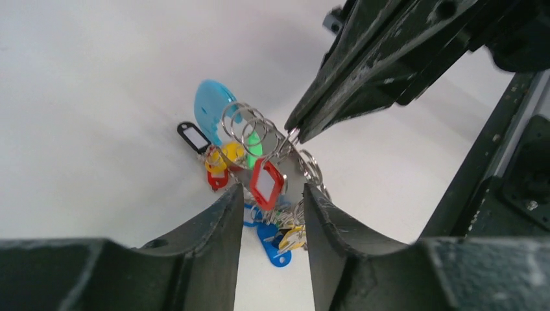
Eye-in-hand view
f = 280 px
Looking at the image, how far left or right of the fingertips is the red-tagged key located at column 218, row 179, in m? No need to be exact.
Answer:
left by 0.06
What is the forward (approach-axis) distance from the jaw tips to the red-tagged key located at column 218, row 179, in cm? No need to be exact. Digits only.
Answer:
9
